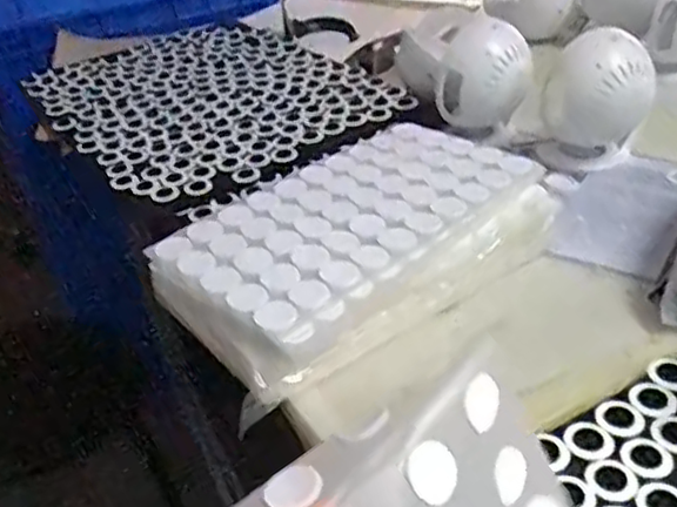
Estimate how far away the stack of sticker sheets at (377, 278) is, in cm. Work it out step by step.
Edges: (210, 351), (526, 158)
True span ≈ 30.6 cm
Span in the image = √((526 - 210)² + (351 - 158)²) = 370 px
Focal length ≈ 740 px
Depth = focal length · true span / span in the image = 740 · 30.6 / 370 = 61.2 cm
